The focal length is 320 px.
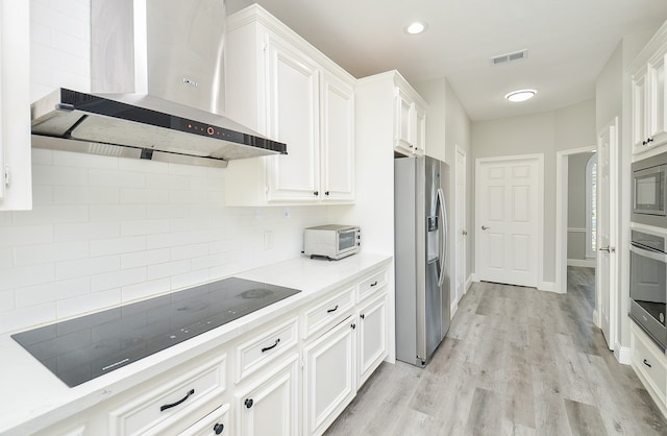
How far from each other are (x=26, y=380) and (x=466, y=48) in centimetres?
353

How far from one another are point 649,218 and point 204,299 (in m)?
2.91

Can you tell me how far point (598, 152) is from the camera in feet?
11.0

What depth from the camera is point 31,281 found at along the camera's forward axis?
120cm

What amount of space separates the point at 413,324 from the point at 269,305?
5.38 feet

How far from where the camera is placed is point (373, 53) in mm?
3008

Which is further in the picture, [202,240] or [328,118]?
[328,118]

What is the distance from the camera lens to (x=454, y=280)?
4.07 m

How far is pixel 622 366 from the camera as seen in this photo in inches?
103

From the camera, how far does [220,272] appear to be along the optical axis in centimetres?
193

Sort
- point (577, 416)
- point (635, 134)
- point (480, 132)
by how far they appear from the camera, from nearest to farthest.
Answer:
1. point (577, 416)
2. point (635, 134)
3. point (480, 132)

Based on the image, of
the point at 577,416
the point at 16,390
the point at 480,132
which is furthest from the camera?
the point at 480,132

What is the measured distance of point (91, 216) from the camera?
1355 mm

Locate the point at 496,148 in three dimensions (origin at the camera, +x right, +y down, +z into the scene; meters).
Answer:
(2.69, -1.14, 5.23)

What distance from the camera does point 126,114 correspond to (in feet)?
3.34

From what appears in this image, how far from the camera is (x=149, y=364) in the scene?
916 mm

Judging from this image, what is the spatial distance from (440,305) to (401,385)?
2.85ft

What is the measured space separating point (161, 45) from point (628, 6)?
3148mm

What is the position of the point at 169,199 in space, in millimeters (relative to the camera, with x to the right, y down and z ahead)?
(-858, -95, 1656)

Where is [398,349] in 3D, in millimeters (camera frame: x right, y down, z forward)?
(563, 1139, 2736)

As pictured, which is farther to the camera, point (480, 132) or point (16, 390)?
point (480, 132)

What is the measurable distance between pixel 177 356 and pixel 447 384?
6.98 ft

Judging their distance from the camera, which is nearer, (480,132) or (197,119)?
(197,119)
